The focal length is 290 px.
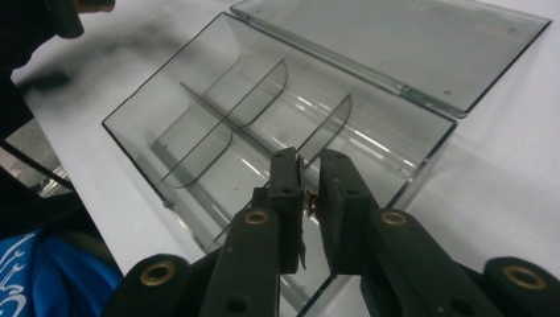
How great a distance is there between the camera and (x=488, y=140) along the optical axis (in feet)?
0.54

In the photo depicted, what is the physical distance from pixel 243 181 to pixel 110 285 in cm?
12.7

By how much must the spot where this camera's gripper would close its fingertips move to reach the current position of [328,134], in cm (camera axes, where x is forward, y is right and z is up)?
(8.2, 2.4, 2.3)

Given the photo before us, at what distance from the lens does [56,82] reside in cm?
32.3

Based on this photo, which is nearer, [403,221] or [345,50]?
[403,221]

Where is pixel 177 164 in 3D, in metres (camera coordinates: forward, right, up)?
(0.215, -0.076, -0.005)

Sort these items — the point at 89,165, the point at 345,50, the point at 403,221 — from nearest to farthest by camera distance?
the point at 403,221 < the point at 345,50 < the point at 89,165

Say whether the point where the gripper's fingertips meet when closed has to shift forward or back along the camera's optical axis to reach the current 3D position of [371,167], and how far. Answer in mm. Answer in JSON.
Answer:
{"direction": "forward", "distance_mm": 65}

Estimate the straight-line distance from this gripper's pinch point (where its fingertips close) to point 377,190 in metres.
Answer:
0.08

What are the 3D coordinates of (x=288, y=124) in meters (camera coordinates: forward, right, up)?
(0.208, 0.007, 0.024)

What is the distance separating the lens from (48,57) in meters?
0.36

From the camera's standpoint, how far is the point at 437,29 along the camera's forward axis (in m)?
0.21

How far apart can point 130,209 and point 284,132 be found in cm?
12.9

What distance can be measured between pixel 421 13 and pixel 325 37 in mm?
75

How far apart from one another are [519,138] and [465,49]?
0.240ft

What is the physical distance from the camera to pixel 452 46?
20.0cm

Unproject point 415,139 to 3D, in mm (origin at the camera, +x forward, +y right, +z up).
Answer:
(177, 84, 12)

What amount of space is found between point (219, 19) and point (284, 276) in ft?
0.62

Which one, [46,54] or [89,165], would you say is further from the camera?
[46,54]

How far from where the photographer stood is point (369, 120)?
0.629 ft

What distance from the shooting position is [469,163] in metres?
0.16

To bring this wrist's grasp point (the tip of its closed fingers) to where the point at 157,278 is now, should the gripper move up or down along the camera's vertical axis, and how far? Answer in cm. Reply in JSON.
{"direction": "down", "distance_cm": 1.7}

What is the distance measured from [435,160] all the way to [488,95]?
56 millimetres

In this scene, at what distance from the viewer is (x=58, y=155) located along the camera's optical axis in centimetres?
26.6

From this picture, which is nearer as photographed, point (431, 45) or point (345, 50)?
point (431, 45)

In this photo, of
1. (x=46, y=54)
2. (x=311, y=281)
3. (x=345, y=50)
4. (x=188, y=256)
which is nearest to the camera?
(x=311, y=281)

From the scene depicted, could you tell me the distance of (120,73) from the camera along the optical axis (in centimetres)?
29.6
